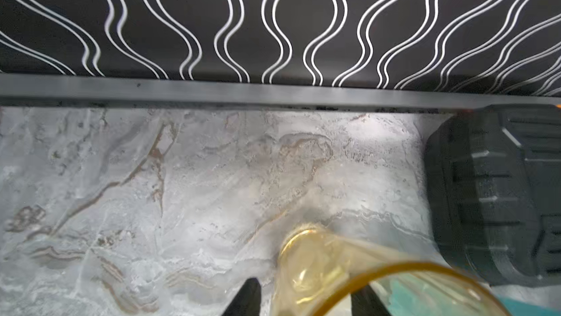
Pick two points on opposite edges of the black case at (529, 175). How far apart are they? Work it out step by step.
Physical size ≈ 13.7 cm
Endpoints: (529, 104), (529, 285)
Size in pixels = 285 − 104 = 181 px
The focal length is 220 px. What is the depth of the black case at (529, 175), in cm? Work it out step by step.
Distance from the camera = focal length × physical size ÷ size in pixels = 220 × 13.7 ÷ 181 = 16.7 cm
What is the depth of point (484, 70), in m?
0.266
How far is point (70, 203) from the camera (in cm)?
17.3
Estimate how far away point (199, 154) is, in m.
0.199
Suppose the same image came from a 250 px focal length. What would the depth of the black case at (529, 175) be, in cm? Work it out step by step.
Distance from the camera = focal length × physical size ÷ size in pixels = 250 × 13.7 ÷ 181 = 18.9 cm
